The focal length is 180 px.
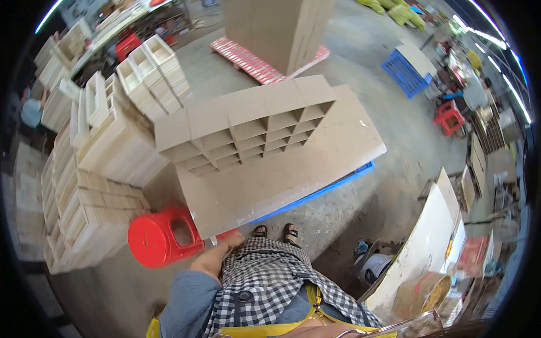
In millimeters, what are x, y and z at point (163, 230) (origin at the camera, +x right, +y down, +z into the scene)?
(-570, 331, 769)

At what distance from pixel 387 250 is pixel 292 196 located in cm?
111.8

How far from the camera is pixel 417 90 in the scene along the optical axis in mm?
1517

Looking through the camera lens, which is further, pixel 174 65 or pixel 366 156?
pixel 366 156

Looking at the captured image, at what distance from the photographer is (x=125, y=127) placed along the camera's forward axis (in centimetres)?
67.5

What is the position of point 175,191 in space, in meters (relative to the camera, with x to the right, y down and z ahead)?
(-0.874, 0.206, 1.425)

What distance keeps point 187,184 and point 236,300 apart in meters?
0.742

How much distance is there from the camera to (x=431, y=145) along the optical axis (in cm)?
144.4

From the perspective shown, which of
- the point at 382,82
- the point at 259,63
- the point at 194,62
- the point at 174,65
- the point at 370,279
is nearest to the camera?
the point at 174,65

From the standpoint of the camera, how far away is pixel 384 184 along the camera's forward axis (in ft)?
4.554

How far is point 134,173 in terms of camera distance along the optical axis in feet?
3.334

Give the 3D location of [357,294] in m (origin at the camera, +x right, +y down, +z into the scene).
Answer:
(0.647, 0.942, 0.939)

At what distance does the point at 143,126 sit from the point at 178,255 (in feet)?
2.748

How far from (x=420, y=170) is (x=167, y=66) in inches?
93.48

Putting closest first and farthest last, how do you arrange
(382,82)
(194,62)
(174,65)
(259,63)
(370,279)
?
(174,65), (370,279), (259,63), (382,82), (194,62)

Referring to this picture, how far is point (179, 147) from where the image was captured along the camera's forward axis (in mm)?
470

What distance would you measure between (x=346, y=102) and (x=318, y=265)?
1.249 m

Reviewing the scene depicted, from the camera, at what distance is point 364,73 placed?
155.3 cm

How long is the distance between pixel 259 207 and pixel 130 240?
791 mm

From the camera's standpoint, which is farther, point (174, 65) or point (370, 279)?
point (370, 279)

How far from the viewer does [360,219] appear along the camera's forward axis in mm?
1308

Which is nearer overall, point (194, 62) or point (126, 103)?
point (126, 103)

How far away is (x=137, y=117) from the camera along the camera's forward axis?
0.865 meters
